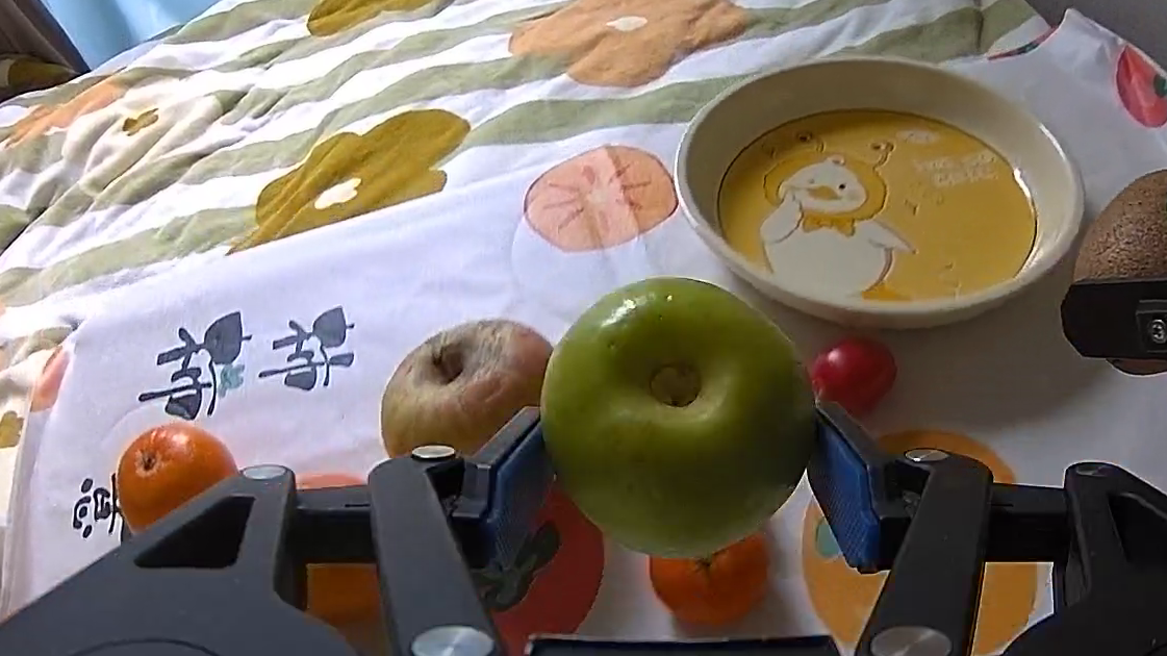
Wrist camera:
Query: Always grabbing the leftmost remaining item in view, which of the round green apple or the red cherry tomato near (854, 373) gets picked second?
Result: The red cherry tomato
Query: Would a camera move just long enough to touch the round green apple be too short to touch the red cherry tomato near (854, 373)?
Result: Yes
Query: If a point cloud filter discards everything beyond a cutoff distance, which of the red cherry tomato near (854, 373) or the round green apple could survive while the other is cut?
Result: The round green apple
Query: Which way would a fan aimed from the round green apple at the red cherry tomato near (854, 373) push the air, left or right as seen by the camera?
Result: Right
